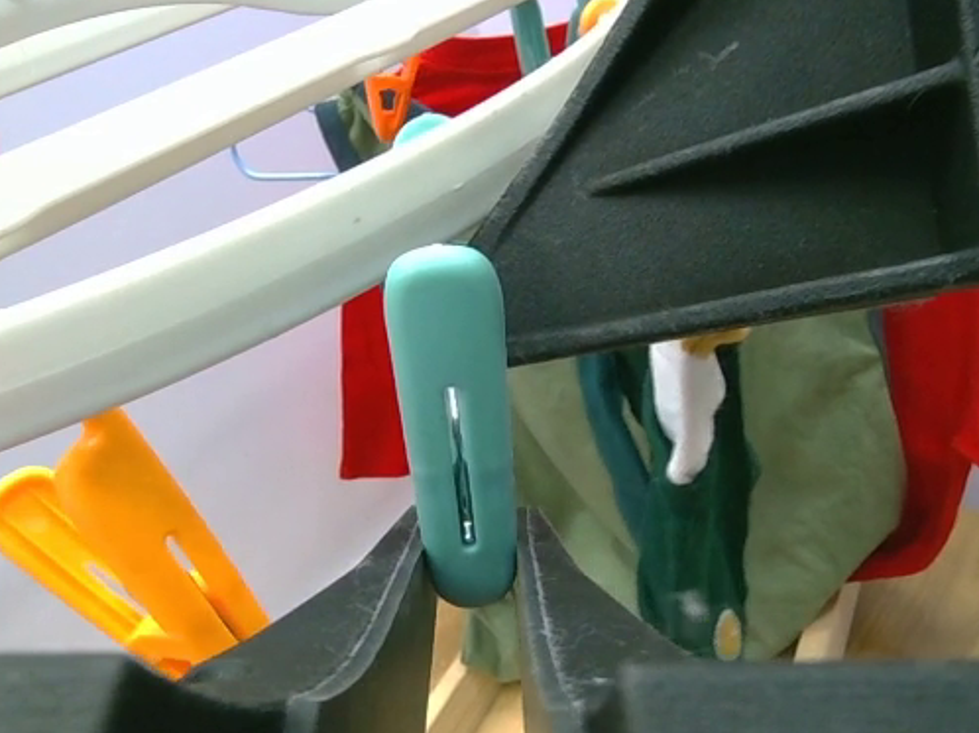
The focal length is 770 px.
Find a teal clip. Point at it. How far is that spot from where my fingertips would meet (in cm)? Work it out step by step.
Where the fingertips would meet: at (477, 525), depth: about 14.9 cm
Teal clip: at (441, 289), depth: about 9.8 cm
Forward = object depth - fingertip depth = 9.8 - 14.9 = -5.1 cm
Right of the fingertips: about -0.2 cm
Down from the fingertips: about -3.6 cm
Total distance = sqrt(forward^2 + right^2 + down^2) = sqrt((-5.1)^2 + (-0.2)^2 + (-3.6)^2) = 6.2 cm
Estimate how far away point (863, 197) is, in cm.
10.0
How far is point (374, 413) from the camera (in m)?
0.640
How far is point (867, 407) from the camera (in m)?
0.427
